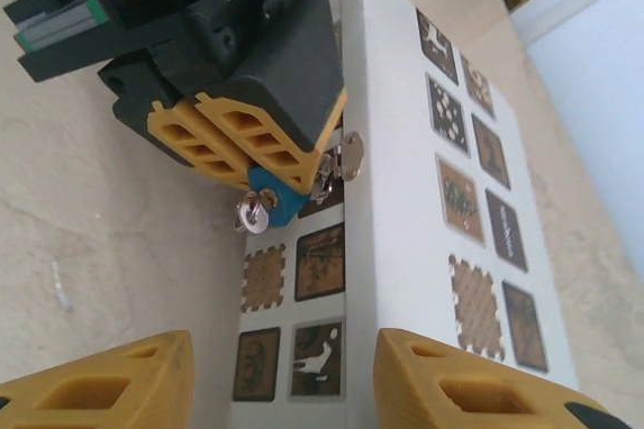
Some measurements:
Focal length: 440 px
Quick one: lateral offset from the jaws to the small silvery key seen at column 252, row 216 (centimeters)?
left 1.2 cm
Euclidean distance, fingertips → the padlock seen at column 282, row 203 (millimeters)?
78 mm
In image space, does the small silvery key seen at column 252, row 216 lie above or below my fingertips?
above
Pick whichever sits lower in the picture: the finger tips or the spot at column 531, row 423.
the spot at column 531, row 423
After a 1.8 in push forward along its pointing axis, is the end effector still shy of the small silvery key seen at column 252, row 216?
yes
